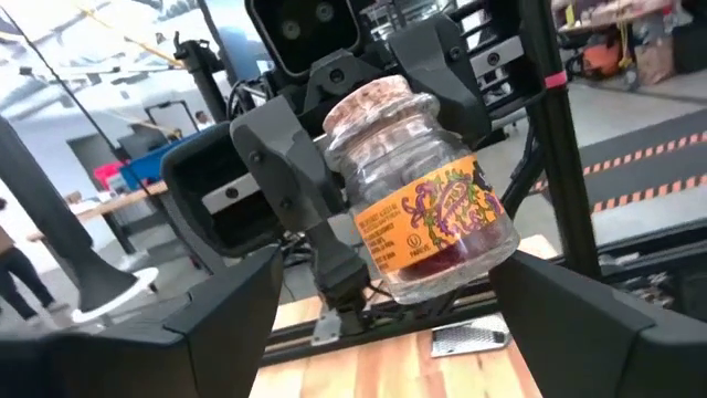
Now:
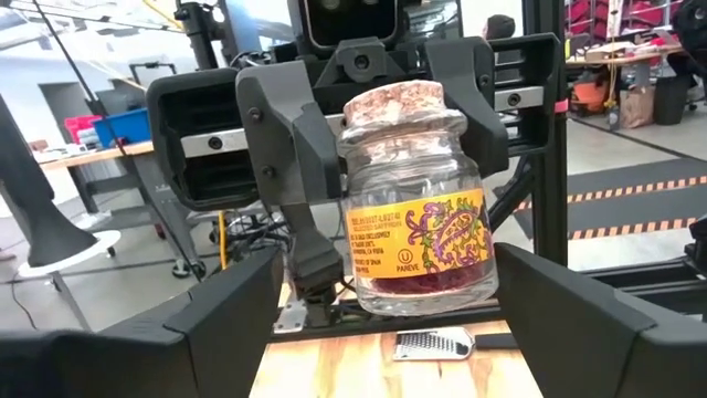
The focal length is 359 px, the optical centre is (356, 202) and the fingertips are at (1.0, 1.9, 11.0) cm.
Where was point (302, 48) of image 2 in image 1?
[280, 81]
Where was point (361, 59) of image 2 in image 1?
[335, 73]
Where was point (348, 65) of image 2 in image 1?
[326, 83]
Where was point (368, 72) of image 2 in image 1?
[345, 82]
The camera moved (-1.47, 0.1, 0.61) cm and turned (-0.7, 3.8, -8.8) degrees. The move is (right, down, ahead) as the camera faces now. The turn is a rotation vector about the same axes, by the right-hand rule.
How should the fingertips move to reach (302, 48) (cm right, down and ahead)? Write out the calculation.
In image 1: (280, 81)
Lens distortion: small
Without the rotation = (280, 81) rotated by (0.7, -3.8, 8.8) degrees = (275, 62)
Disparity in x = 275 − 302 = -27 px
Pixels from centre = 275 − 356 = -81 px
Depth = (focal length × move right − pixels from centre × move ahead) / disparity = (359 × (-1.47) − (-81) × 0.61) / (-27) = (-527.73 − (-49.41)) / (-27) = -478.32 / (-27) = 17.7 cm
Right of the camera = (x − centre x) × depth / focal length = (302 − 356) × 17.7 / 359 = -2.7 cm
Down from the camera = (y − centre y) × depth / focal length = (48 − 202) × 17.7 / 359 = -7.6 cm
From the fingertips = (right, down, depth) − fingertips = (-2.7, -7.6, 17.7) − (1.0, 1.9, 11.0) = (-3.7, -9.5, 6.7) cm
Is that point where the fingertips would close? no
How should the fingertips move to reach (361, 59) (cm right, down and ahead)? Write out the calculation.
In image 1: (335, 73)
Lens distortion: small
Without the rotation = (335, 73) rotated by (0.7, -3.8, 8.8) degrees = (331, 64)
Disparity in x = 331 − 361 = -30 px
Pixels from centre = 331 − 356 = -25 px
Depth = (focal length × move right − pixels from centre × move ahead) / disparity = (359 × (-1.47) − (-25) × 0.61) / (-30) = (-527.73 − (-15.25)) / (-30) = -512.48 / (-30) = 17.1 cm
Right of the camera = (x − centre x) × depth / focal length = (361 − 356) × 17.1 / 359 = 0.2 cm
Down from the camera = (y − centre y) × depth / focal length = (59 − 202) × 17.1 / 359 = -6.8 cm
From the fingertips = (right, down, depth) − fingertips = (0.2, -6.8, 17.1) − (1.0, 1.9, 11.0) = (-0.8, -8.7, 6.1) cm
Is that point where the fingertips would close? no
